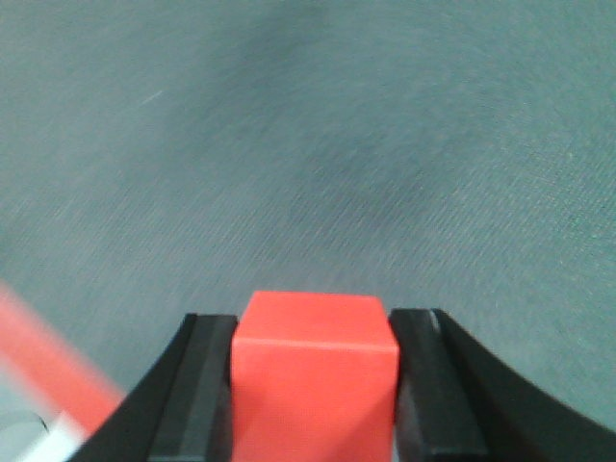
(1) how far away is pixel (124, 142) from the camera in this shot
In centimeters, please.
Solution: Pixel (124, 142) sits about 25.5 centimeters away.
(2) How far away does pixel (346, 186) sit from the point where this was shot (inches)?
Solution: Depth: 9.6 inches.
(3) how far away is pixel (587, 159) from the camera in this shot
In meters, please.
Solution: Somewhere near 0.237 meters.
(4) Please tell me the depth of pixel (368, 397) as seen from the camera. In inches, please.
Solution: The depth is 3.8 inches.
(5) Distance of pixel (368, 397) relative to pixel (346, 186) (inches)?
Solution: My estimate is 6.2 inches.
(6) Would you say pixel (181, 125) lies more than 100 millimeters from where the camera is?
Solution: Yes.
